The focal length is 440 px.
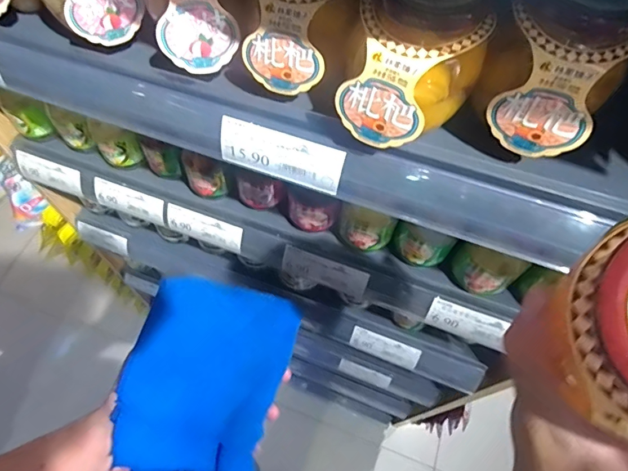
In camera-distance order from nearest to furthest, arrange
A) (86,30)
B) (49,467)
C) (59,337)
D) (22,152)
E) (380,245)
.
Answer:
1. (86,30)
2. (49,467)
3. (380,245)
4. (22,152)
5. (59,337)

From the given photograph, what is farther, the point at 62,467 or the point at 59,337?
the point at 59,337

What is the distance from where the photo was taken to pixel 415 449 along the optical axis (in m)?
1.308

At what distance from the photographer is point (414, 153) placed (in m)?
0.313

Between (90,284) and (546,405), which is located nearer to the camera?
(546,405)

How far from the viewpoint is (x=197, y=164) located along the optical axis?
46.4cm

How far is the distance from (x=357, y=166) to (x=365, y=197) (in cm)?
2.8

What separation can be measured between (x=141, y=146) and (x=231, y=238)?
15.2 cm

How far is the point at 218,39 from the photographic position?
295 mm

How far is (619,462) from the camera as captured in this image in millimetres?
182

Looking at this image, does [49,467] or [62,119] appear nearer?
[49,467]

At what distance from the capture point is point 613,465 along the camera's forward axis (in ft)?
0.599

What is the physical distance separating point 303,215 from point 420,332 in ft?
0.938

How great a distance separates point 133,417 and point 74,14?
0.308 m

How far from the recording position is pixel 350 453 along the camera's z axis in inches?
52.96

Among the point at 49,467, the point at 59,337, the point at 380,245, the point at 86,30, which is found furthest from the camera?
the point at 59,337

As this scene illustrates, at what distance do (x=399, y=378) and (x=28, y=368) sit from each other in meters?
1.302

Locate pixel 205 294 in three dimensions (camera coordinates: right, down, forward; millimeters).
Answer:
(-97, 51, 385)

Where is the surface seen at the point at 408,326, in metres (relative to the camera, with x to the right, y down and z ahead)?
(0.132, 0.128, 0.644)

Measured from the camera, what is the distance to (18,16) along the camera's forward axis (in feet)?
1.170

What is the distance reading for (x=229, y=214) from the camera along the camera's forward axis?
51.8cm

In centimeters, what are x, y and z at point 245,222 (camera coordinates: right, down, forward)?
(-8.2, -1.6, 51.5)

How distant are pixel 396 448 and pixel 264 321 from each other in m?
1.115
